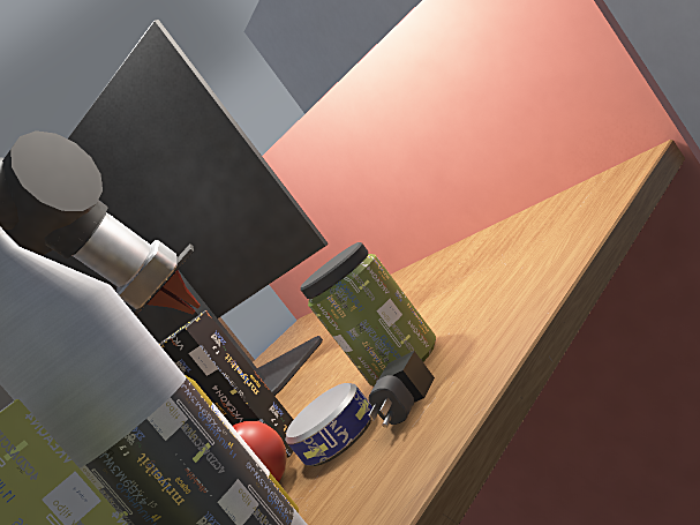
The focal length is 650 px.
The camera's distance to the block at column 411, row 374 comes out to 0.569 m.
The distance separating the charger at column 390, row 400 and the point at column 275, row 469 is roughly 0.137 m.
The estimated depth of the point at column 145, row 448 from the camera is 0.375 m.
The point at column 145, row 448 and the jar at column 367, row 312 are 0.298 m apart.
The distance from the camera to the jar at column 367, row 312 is 0.632 m.
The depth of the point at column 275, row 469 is 0.595 m.
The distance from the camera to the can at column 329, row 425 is 0.572 m.
